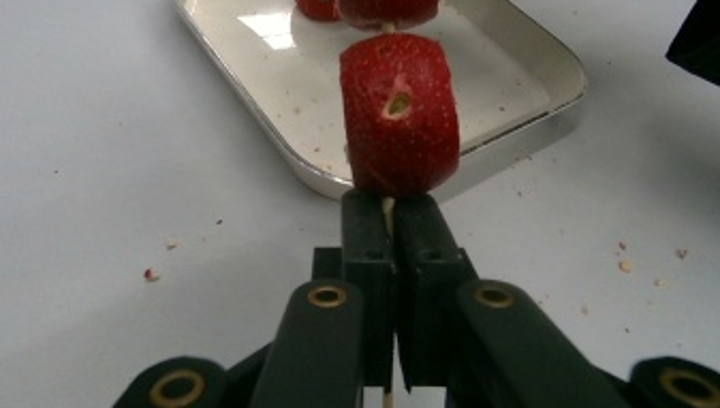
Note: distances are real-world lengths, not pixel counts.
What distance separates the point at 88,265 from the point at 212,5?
5.20 inches

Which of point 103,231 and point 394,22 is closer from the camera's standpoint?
point 394,22

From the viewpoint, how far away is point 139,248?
132 mm

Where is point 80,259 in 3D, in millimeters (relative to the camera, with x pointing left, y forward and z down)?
(79, 126, 16)

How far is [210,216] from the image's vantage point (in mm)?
144

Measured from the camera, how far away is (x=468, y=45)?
0.752 ft

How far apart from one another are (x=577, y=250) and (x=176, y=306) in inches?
5.40

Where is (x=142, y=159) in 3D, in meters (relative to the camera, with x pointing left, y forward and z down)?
(0.073, 0.150, -0.015)

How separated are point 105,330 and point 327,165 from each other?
3.37 inches

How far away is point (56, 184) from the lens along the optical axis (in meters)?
0.138

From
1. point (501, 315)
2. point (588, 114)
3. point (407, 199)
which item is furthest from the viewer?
point (588, 114)

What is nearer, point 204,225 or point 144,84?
point 204,225

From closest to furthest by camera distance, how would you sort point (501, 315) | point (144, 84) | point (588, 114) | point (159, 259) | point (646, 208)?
point (501, 315) < point (159, 259) < point (144, 84) < point (646, 208) < point (588, 114)

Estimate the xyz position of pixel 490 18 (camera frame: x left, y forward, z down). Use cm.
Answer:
(-6.5, 23.6, -9.4)

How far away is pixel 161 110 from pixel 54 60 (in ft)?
0.153

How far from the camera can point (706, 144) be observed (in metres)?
0.229

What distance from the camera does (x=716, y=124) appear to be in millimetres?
242

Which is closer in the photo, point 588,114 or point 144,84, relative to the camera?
point 144,84

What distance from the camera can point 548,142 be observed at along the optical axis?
0.667 ft

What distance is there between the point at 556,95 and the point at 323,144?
115 mm

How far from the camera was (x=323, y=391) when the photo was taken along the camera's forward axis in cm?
5.2

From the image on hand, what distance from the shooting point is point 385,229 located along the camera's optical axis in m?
0.085

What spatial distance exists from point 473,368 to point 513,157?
0.470ft
